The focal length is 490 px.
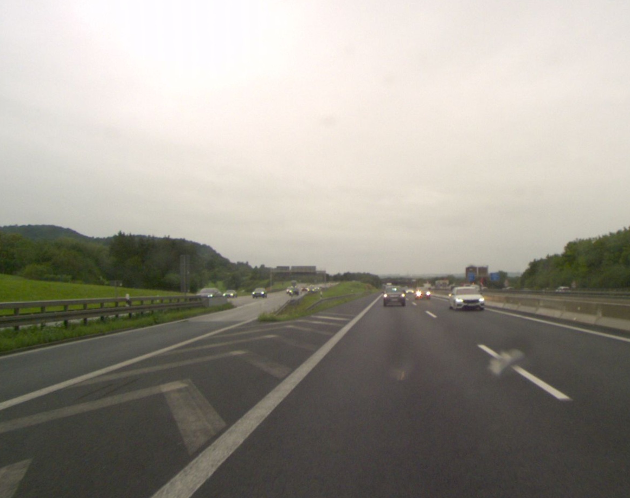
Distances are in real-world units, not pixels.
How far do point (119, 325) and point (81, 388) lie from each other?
12.7 m

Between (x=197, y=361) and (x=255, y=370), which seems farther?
(x=197, y=361)

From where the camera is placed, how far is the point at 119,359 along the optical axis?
12.9 meters

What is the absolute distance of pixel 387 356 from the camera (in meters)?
11.3

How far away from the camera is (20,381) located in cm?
1027

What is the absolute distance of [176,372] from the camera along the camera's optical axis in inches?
411

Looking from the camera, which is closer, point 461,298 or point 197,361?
point 197,361

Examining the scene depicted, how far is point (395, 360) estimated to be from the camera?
35.5 ft

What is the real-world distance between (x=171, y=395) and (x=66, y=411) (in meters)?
1.42

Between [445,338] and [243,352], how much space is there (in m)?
6.01

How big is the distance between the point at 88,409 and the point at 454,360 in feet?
22.7

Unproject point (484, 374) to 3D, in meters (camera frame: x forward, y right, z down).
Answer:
(8.59, 3.17, 2.31)

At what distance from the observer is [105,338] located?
18.9 meters

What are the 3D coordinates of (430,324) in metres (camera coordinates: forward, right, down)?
(20.16, 5.02, 3.18)

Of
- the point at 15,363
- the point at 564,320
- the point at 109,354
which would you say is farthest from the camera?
the point at 564,320

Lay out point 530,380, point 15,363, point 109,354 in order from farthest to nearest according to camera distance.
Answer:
point 109,354, point 15,363, point 530,380

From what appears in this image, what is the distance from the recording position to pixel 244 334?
1814 centimetres

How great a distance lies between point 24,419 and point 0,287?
45.1 meters

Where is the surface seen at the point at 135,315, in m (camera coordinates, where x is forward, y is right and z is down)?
(26.84, -8.96, 3.55)

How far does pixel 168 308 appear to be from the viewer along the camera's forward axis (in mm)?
28284

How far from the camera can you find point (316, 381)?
874 centimetres

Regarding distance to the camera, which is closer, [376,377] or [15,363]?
[376,377]

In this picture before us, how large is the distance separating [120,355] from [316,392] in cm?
772
